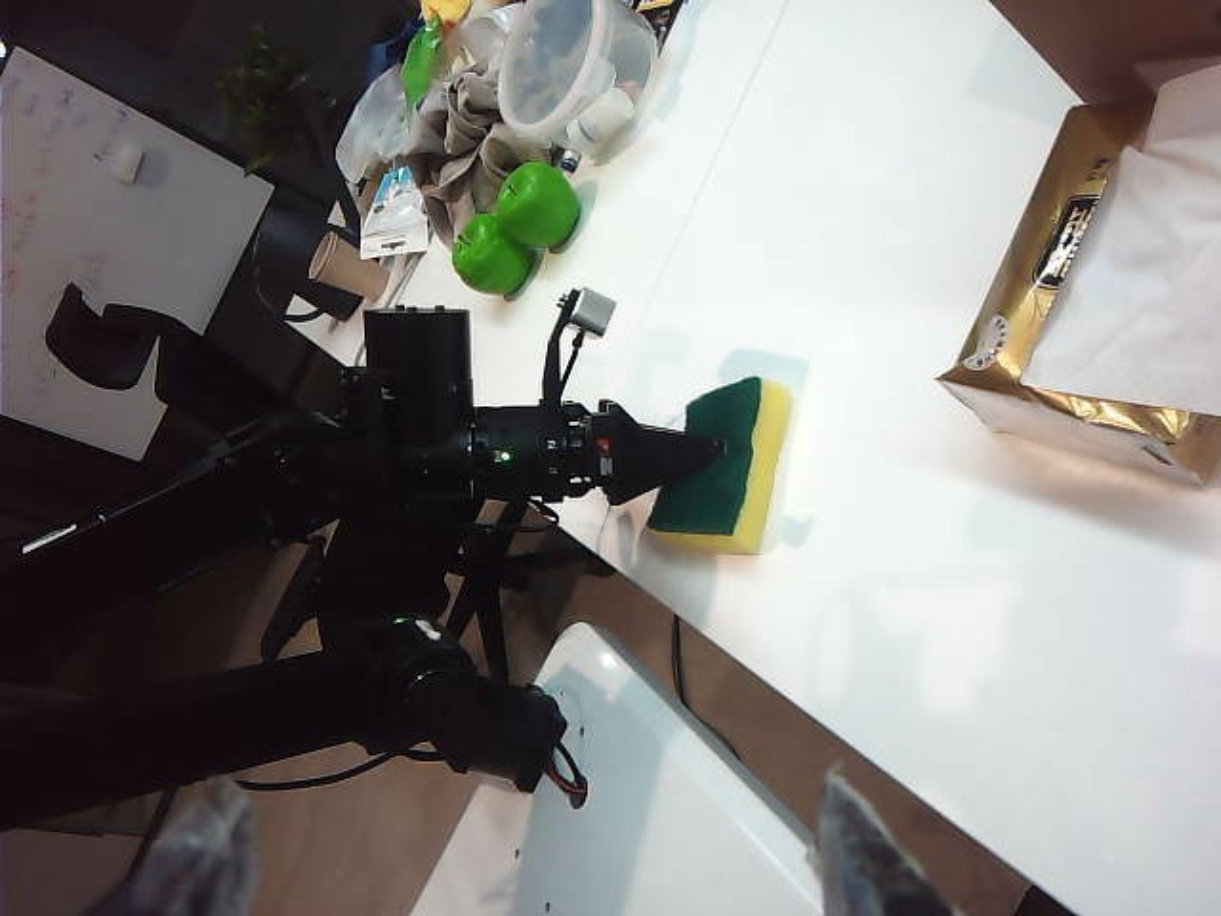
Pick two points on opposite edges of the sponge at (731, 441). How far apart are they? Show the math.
Real span ~ 11.0 cm
Opposite edges: (700, 547), (751, 376)
Span in the image = sqrt((751 - 700)**2 + (547 - 376)**2) = 178 px
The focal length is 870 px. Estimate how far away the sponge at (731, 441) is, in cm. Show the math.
Distance = focal length * real span / span in the image = 870 * 11.0 / 178 = 53.8 cm
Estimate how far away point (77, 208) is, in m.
3.133
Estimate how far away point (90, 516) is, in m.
0.443
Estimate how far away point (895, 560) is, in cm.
43.6
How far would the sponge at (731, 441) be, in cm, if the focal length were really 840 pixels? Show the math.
Distance = focal length * real span / span in the image = 840 * 11.0 / 178 = 51.9 cm
